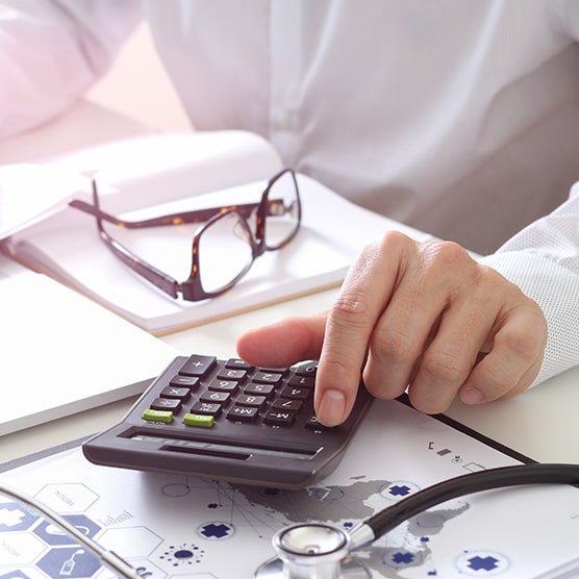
- farther target (the eyeglasses, the black calculator): The eyeglasses.
- the stethoscope chest piece z-depth: 59.2 cm.
